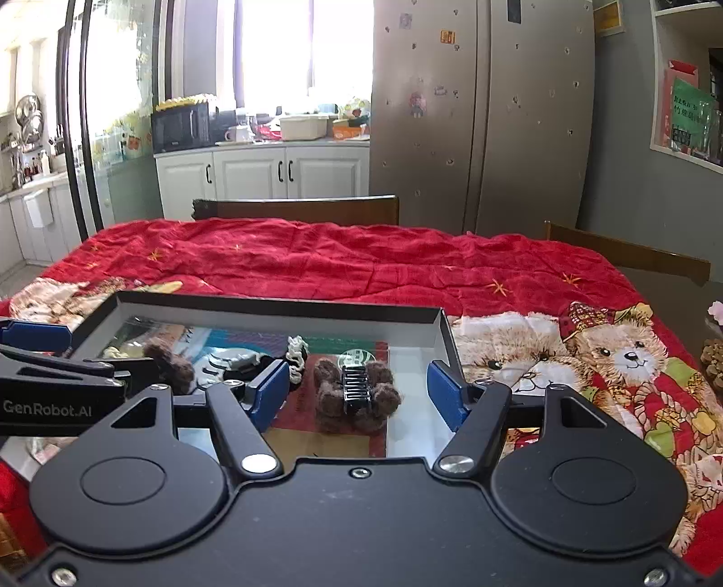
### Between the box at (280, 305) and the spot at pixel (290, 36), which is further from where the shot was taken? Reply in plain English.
Between the box at (280, 305) and the spot at pixel (290, 36), the one that lies farther from the camera is the spot at pixel (290, 36).

